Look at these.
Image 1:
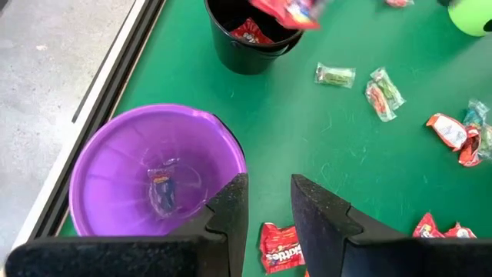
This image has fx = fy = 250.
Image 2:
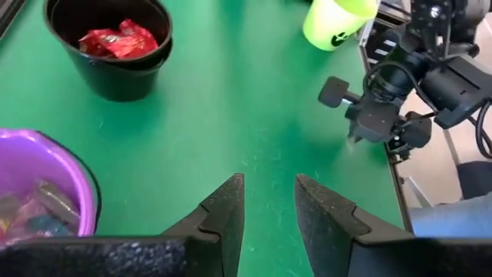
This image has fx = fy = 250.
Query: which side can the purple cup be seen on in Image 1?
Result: left
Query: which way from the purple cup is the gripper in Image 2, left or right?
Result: right
